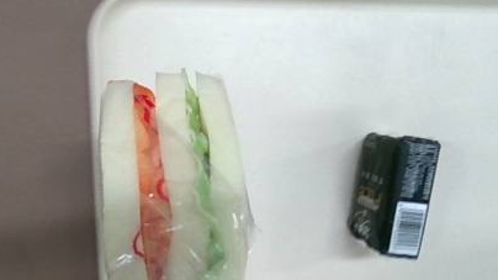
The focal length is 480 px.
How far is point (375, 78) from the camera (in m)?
0.323
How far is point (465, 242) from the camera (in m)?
0.349
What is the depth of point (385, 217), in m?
0.289
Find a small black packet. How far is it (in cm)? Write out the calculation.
Pixel: (396, 170)
Endpoints: (379, 252), (402, 137)
Size in pixels = √((402 - 379)² + (252 - 137)²) = 117 px
Actual size ≈ 7.0 cm
Depth = focal length · actual size / size in pixels = 480 · 7.0 / 117 = 28.7 cm
